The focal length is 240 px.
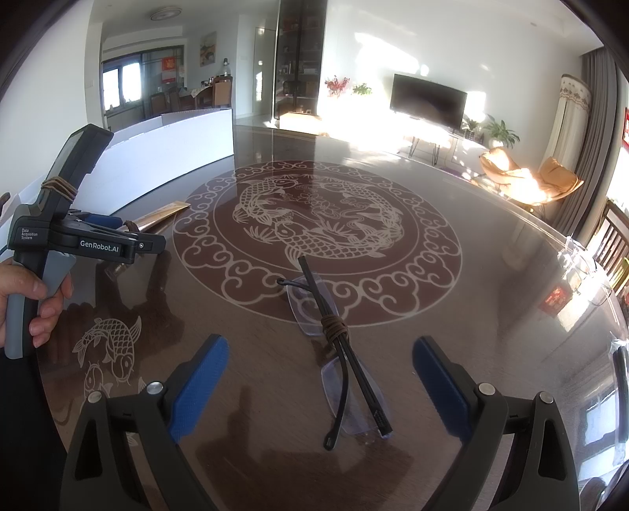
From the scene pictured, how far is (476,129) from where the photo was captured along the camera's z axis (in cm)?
186.7

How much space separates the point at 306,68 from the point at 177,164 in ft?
10.49

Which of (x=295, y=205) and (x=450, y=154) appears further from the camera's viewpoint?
(x=450, y=154)

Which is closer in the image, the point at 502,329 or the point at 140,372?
the point at 140,372

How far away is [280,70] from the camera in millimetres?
2541

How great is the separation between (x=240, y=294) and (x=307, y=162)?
309mm

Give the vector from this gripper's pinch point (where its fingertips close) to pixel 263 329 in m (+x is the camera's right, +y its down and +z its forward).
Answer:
(-0.039, 0.004, 0.030)

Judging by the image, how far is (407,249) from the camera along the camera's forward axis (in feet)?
0.78

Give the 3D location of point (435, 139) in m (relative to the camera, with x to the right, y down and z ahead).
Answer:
(1.270, -1.418, 2.127)

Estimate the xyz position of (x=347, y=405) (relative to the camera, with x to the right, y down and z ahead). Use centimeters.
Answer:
(1.7, 7.9, 12.5)

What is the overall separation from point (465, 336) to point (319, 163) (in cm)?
36.1

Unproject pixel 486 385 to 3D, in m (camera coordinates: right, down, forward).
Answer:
(0.060, 0.041, 0.064)

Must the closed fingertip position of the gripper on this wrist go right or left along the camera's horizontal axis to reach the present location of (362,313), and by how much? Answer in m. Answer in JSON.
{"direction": "right", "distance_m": 0.031}

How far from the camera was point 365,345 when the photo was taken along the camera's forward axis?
0.15 m

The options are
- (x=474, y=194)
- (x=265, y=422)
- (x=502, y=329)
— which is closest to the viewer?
(x=265, y=422)

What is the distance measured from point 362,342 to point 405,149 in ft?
9.30

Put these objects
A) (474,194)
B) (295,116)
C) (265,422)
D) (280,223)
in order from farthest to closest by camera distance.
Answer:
(295,116), (474,194), (280,223), (265,422)

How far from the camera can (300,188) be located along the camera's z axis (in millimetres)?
320

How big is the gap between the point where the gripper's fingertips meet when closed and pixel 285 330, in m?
0.04

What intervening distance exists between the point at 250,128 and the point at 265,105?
4.00m

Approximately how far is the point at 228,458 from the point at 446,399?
11.2 cm

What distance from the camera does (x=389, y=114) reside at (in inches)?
89.96

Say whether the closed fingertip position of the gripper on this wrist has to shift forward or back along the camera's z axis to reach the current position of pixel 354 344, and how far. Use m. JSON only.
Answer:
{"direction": "forward", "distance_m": 0.026}

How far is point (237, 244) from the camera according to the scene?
0.730ft

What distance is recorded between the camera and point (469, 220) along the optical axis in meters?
0.30

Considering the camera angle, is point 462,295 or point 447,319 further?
point 462,295

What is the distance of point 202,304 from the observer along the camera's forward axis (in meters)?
0.17
